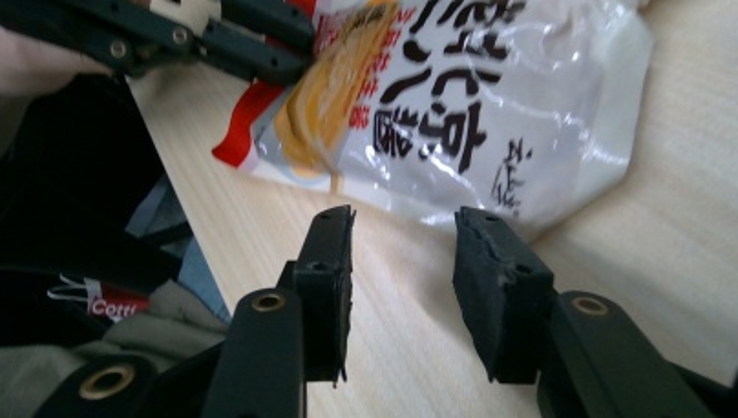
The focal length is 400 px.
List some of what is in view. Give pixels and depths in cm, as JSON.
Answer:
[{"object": "pouch", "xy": [453, 106], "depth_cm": 11.2}]

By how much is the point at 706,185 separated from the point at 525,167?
0.038m

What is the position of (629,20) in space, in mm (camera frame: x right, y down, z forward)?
(63, -46, 96)

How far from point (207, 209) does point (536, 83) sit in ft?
0.531

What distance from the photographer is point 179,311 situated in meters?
0.346

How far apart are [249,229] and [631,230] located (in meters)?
0.142

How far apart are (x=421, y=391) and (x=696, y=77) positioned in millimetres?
106

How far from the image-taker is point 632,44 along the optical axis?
0.316 feet

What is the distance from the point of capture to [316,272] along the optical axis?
2.69 inches

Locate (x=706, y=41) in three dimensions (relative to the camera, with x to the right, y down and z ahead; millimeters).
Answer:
(81, -40, 96)

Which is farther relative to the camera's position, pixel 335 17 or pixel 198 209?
pixel 198 209

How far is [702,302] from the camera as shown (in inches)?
3.28

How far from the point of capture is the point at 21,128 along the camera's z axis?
31.9cm

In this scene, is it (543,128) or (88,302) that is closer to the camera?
(543,128)

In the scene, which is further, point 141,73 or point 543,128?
point 141,73

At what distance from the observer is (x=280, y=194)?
170mm

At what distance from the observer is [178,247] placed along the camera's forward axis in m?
1.357

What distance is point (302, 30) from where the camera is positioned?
165mm
